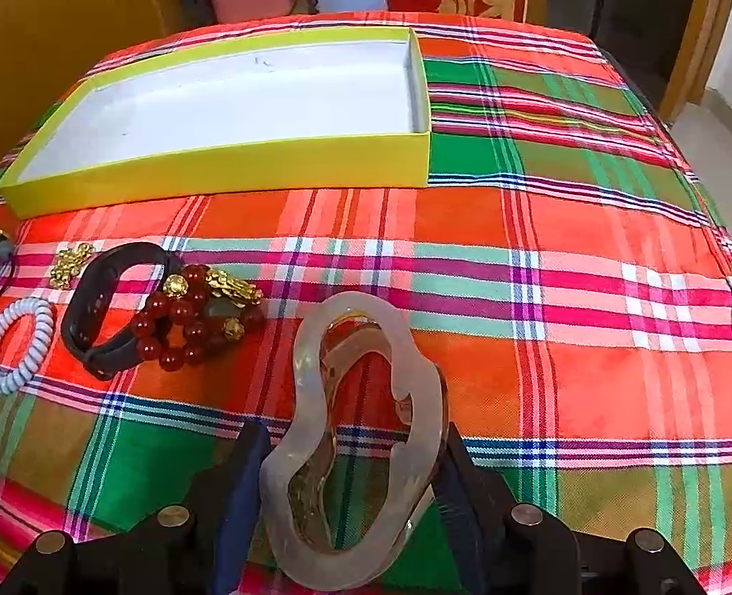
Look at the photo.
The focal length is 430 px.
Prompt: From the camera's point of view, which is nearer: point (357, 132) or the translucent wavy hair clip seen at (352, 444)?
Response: The translucent wavy hair clip seen at (352, 444)

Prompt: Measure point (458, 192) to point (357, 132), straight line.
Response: 75 millimeters

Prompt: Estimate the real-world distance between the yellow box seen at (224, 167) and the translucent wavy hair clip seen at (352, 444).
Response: 145 millimeters

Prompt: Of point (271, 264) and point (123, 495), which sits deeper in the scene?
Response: Point (271, 264)

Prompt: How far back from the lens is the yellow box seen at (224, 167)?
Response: 198 millimeters

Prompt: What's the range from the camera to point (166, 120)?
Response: 266 millimeters

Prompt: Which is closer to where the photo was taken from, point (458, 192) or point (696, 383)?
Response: Point (696, 383)

